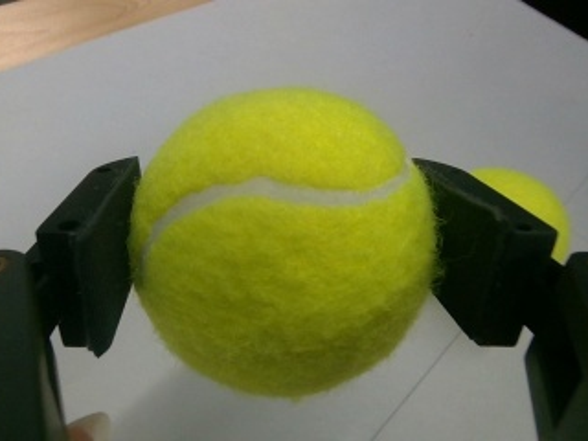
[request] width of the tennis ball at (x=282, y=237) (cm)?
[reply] approx. 6.8 centimeters
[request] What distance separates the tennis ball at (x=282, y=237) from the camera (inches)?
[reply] approx. 2.9 inches
